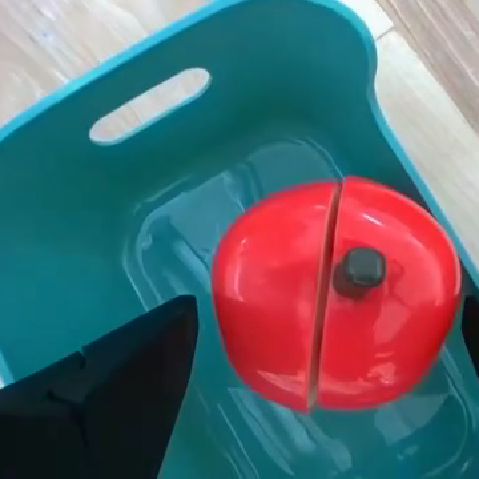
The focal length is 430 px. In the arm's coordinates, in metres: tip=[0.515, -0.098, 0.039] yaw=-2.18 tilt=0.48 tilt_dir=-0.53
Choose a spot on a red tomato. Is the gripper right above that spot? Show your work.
Red tomato: at (330, 313)
Spot straight below the gripper: (334, 318)
Error right in the picture ≈ -0.003 m
Error up in the picture ≈ 0.002 m
Picture right, in the arm's axes = (cos(yaw), sin(yaw)) = (cos(-2.18), sin(-2.18)) = (-0.572, -0.820)
Picture up, in the arm's axes = (-sin(yaw), cos(yaw)) = (0.820, -0.572)
Move = error right × picture right + error up × picture up = -0.003 × (-0.572, -0.820) + 0.002 × (0.820, -0.572) = (0.003, 0.001) m
New position = tip + move = (0.515, -0.098) + (0.003, 0.001) = (0.518, -0.097) m
Distance to move = √(0.003² + 0.001²) = 0.003 m
Lined up (within 0.02 m)? 0.003 < 0.02, so yes
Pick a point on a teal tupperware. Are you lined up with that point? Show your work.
Teal tupperware: at (40, 228)
Spot straight below the gripper: (334, 318)
Error right in the picture ≈ -0.076 m
Error up in the picture ≈ 0.024 m
Picture right, in the arm's axes = (cos(yaw), sin(yaw)) = (cos(-2.18), sin(-2.18)) = (-0.572, -0.820)
Picture up, in the arm's axes = (-sin(yaw), cos(yaw)) = (0.820, -0.572)
Move = error right × picture right + error up × picture up = -0.076 × (-0.572, -0.820) + 0.024 × (0.820, -0.572) = (0.063, 0.049) m
New position = tip + move = (0.515, -0.098) + (0.063, 0.049) = (0.578, -0.049) m
Distance to move = √(0.063² + 0.049²) = 0.080 m
Lined up (within 0.02 m)? 0.080 ≥ 0.02, so no
